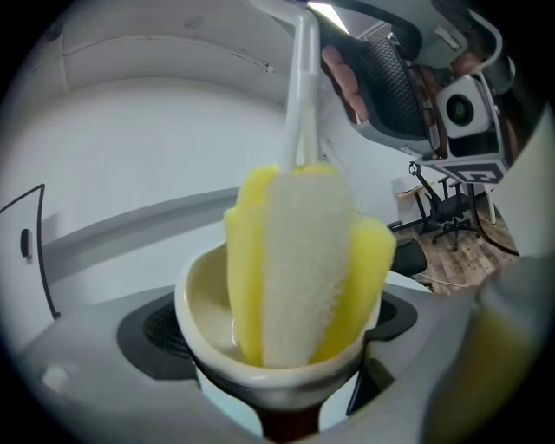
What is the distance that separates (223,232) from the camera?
96.7cm

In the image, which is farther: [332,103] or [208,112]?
[332,103]

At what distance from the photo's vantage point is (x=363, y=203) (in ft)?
8.895

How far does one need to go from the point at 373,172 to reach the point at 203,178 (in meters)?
3.134

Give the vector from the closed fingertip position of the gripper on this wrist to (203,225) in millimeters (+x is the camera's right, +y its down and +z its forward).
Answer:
(-576, -13, 786)

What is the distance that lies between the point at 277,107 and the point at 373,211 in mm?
3007

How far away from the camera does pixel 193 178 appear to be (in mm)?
786

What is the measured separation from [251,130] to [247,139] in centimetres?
21.7

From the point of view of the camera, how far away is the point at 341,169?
107.50 inches

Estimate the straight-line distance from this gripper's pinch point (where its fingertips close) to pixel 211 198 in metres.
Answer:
1.006

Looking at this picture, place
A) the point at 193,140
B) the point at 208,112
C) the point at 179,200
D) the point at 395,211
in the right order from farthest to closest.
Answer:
the point at 395,211 → the point at 208,112 → the point at 193,140 → the point at 179,200

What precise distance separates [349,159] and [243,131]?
8.315ft

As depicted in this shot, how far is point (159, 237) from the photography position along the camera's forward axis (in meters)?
0.680

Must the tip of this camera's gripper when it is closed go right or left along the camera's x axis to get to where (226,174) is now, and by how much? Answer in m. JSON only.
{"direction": "left", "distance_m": 0.423}

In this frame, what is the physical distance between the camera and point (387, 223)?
2464 mm

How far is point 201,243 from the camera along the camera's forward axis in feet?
2.772

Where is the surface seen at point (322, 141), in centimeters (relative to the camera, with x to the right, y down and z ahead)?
(100.9, -184.6, 275.0)

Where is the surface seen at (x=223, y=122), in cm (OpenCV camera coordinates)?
(-58.6, -101.4, 112.0)

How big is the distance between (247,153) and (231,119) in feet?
1.768

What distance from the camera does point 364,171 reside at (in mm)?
2540

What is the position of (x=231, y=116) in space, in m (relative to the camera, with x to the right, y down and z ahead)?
(-0.547, -1.189, 1.229)

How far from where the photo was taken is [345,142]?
2.644m

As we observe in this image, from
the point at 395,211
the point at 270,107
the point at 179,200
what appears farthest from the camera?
the point at 395,211

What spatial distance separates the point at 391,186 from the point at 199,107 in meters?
3.473

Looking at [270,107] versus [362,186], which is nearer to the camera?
[270,107]

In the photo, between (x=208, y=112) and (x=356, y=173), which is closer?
(x=208, y=112)

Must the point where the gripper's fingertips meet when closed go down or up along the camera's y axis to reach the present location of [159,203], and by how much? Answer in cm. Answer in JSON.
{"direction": "up", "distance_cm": 15.0}
